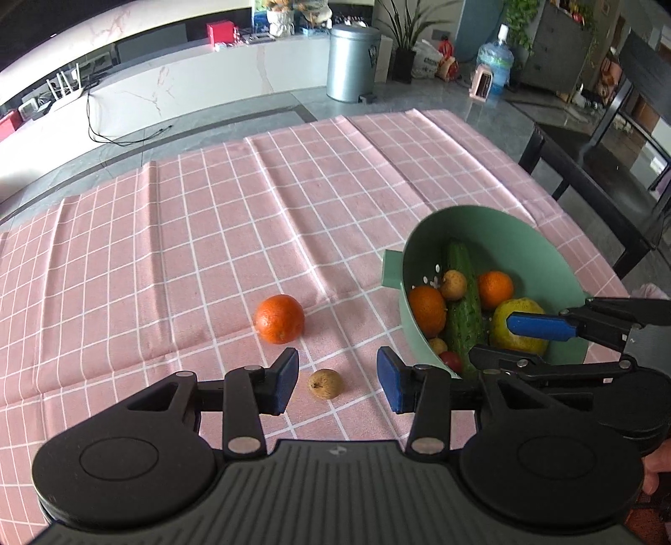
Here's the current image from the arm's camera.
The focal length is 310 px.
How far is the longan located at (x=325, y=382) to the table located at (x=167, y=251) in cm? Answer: The straight-line distance between the longan located at (x=325, y=382) and the table located at (x=167, y=251) is 23.6 cm.
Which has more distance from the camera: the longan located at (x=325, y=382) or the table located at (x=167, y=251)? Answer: Of the table located at (x=167, y=251) and the longan located at (x=325, y=382), the more remote from the camera is the table.
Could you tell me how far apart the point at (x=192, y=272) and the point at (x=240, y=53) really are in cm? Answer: The straight-line distance between the point at (x=192, y=272) and the point at (x=240, y=53) is 141.2 cm.
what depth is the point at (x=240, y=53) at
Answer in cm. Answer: As far as I can tell, the point at (x=240, y=53) is 116.6 cm from the camera.
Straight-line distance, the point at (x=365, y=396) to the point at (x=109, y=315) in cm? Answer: Measured point to point, the point at (x=365, y=396) and the point at (x=109, y=315) are 27.9 cm apart.
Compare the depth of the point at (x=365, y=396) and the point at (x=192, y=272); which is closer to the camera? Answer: Between the point at (x=365, y=396) and the point at (x=192, y=272), the one closer to the camera is the point at (x=365, y=396).
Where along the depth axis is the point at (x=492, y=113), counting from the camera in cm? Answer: The depth of the point at (x=492, y=113) is 161.8 cm.
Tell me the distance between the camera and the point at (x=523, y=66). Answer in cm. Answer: The depth of the point at (x=523, y=66) is 176.0 cm.
